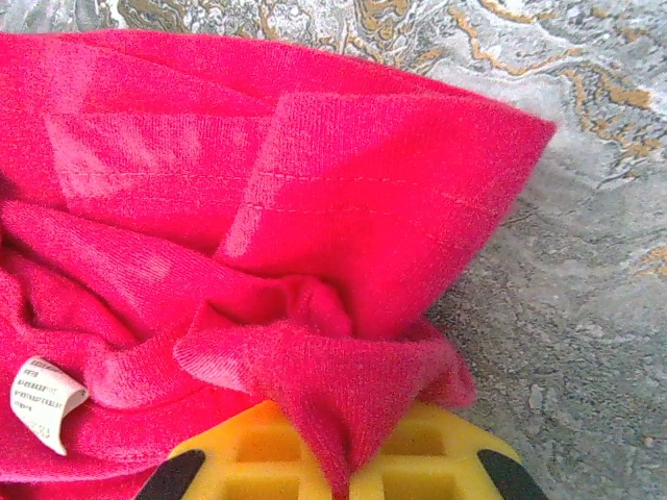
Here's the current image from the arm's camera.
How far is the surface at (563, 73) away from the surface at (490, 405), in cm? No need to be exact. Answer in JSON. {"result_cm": 7}
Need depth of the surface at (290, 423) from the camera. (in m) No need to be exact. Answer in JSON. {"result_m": 0.07}
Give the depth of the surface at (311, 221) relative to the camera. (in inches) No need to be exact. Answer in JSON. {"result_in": 3}
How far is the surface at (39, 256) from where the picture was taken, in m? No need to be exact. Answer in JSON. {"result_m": 0.12}
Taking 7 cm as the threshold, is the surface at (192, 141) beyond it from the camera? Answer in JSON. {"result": true}
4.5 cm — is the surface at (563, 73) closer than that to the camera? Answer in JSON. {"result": false}
